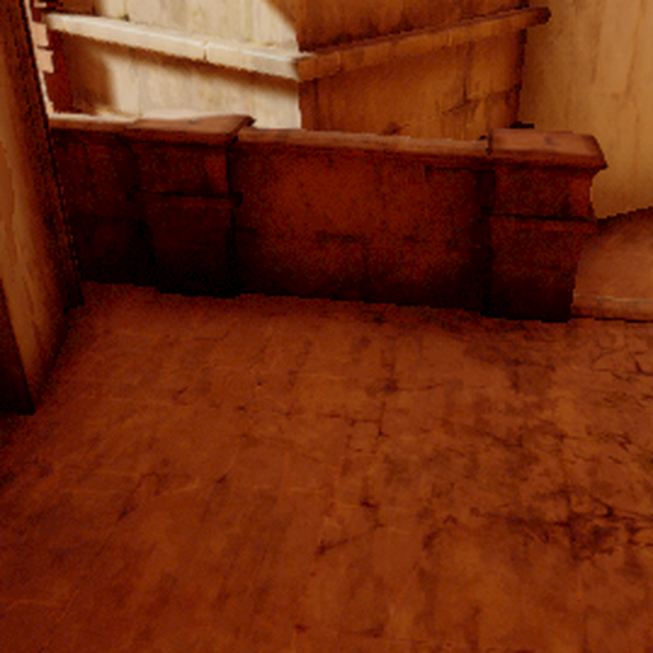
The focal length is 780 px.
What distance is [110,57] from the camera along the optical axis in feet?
24.2

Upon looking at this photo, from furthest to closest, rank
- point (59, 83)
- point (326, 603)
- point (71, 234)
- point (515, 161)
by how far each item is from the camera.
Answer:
point (59, 83) → point (71, 234) → point (515, 161) → point (326, 603)

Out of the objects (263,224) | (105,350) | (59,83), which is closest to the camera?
(105,350)

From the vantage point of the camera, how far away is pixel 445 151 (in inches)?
196

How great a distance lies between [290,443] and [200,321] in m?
1.51

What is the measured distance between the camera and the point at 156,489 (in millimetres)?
3945

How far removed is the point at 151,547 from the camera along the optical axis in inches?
142

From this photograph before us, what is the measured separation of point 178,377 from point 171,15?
3418mm

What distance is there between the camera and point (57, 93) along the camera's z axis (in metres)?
7.89

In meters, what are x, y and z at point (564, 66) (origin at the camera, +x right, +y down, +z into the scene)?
(2.73, -2.94, 8.62)

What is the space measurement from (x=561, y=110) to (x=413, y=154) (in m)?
4.68

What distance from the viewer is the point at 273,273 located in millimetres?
5654

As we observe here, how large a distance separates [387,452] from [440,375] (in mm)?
836

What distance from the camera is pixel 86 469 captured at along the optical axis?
13.4 ft

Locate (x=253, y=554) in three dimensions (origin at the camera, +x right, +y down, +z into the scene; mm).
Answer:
(-312, 1030, 3536)

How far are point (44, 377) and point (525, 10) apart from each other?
615 centimetres

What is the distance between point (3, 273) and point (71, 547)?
1468 millimetres

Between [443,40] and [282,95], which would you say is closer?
[282,95]

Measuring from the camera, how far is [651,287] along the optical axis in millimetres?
7913

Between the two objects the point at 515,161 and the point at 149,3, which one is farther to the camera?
the point at 149,3

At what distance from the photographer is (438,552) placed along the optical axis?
3497mm

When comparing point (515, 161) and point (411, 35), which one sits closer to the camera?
point (515, 161)

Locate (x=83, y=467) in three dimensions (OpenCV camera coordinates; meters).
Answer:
(-1.22, 0.72, 4.11)
